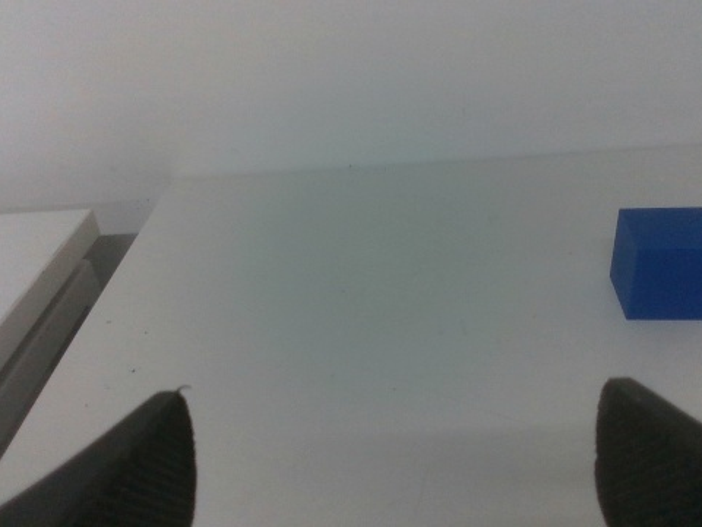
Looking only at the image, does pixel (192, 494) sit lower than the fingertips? yes
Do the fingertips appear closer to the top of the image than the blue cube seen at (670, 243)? no
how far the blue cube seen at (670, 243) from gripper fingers ~0.315m
